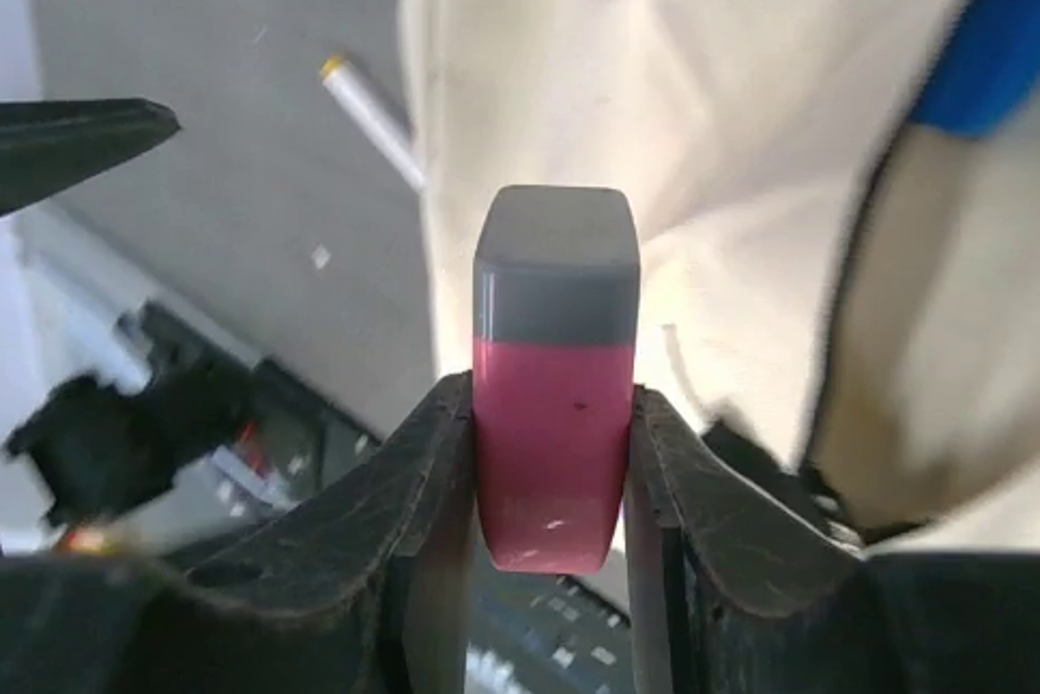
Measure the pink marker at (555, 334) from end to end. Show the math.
Actual span ~ 5.6 cm
Edge pixels: (550, 572), (559, 188)
Span in pixels = sqrt((559 - 550)**2 + (572 - 188)**2) = 384 px
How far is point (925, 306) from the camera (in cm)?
24.5
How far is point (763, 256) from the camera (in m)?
0.20
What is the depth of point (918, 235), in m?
0.24
